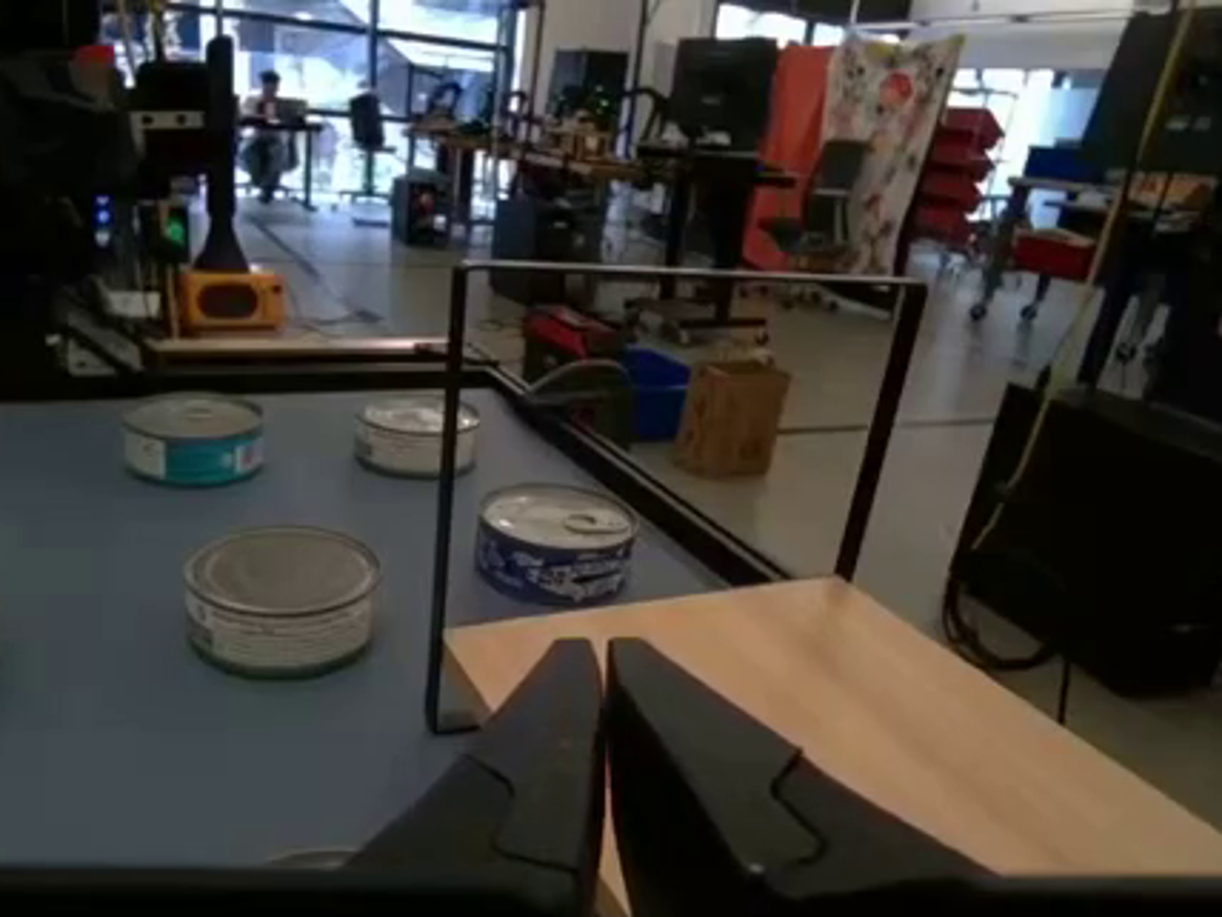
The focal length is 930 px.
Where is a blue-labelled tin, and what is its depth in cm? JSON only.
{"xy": [555, 532], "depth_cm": 47.4}
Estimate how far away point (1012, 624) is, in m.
2.367
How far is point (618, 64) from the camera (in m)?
4.398
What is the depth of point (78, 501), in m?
0.526
